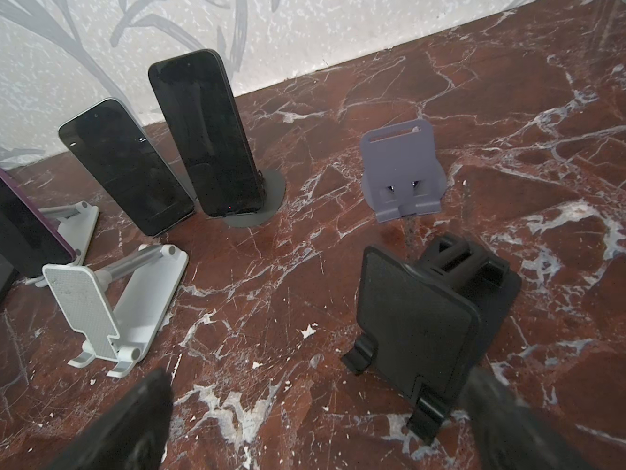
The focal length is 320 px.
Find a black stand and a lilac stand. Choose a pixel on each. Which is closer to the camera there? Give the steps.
Black stand: pixel (413, 323), depth ~ 17.7 cm
Lilac stand: pixel (403, 172), depth ~ 27.2 cm
Compare the depths: 17.7 < 27.2
Closer: black stand
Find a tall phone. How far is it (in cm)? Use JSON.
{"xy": [202, 133], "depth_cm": 29.6}
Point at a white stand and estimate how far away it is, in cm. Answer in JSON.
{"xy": [103, 308], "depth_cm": 26.6}
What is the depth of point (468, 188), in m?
0.301
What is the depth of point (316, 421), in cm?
22.6
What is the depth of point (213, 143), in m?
0.299
